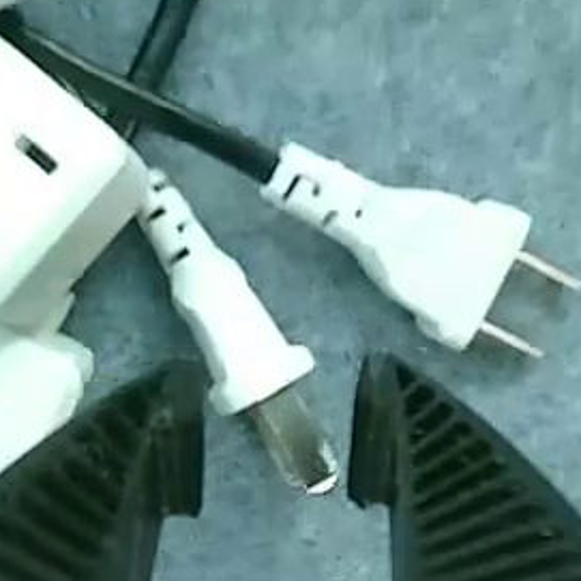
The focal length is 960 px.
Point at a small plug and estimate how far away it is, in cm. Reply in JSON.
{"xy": [258, 365], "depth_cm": 14.9}
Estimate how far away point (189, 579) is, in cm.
16.6
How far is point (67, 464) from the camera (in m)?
0.103
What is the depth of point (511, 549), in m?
0.094
